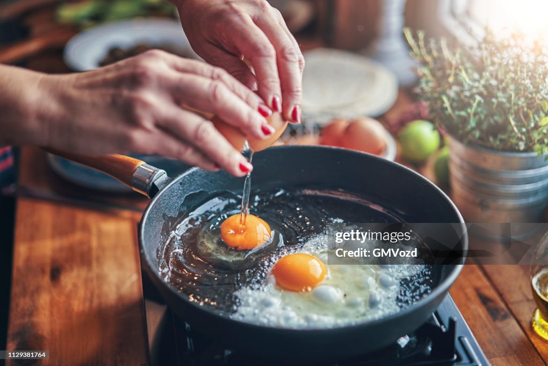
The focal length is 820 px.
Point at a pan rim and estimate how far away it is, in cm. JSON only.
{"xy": [327, 329], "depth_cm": 64.2}
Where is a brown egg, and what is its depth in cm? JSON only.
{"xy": [252, 142], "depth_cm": 73.1}
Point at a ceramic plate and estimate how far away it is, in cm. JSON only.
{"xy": [122, 37], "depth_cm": 135.2}
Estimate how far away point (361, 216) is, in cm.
83.8
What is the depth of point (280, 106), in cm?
72.6
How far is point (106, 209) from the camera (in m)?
1.025
